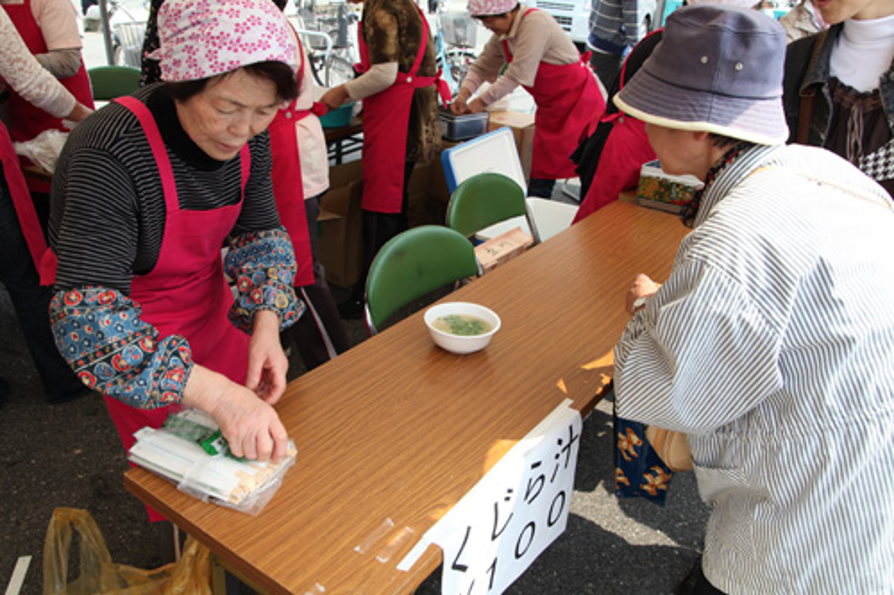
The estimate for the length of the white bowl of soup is 0.15m.
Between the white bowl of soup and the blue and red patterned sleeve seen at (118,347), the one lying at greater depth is the white bowl of soup.
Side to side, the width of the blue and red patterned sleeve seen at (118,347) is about 0.14m.
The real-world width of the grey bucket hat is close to 0.25m.
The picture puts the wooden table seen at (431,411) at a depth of 1.54m.
